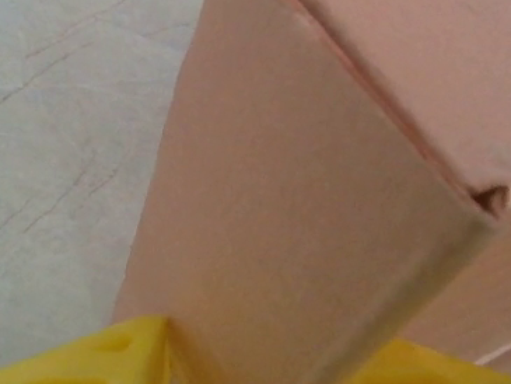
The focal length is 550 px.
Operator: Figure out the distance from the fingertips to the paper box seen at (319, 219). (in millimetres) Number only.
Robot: 48
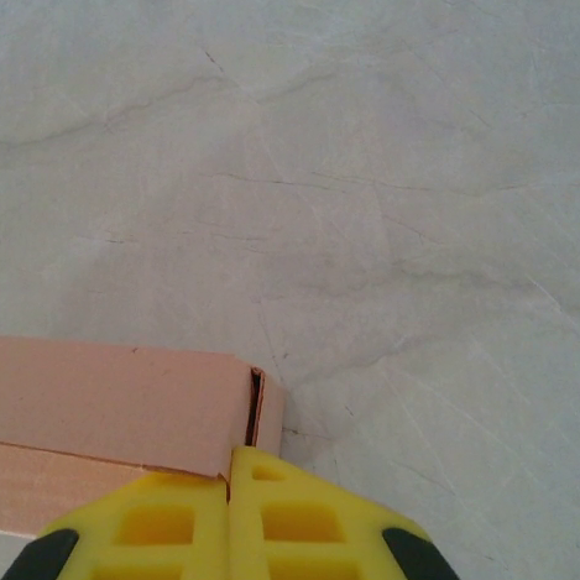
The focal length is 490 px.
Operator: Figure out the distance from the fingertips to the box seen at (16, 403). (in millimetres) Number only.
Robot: 45
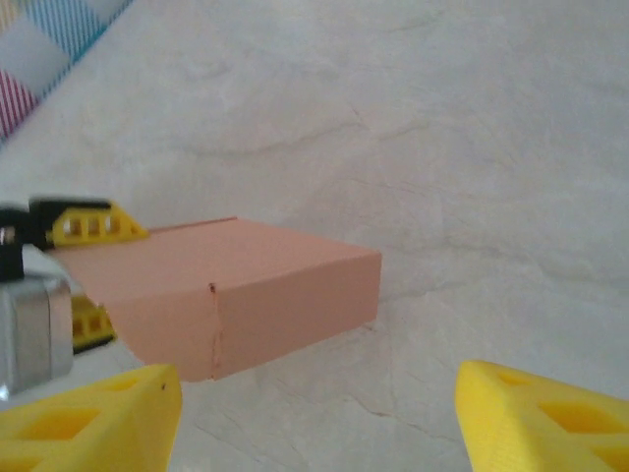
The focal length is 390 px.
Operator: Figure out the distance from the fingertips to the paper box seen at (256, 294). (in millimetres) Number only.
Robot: 71
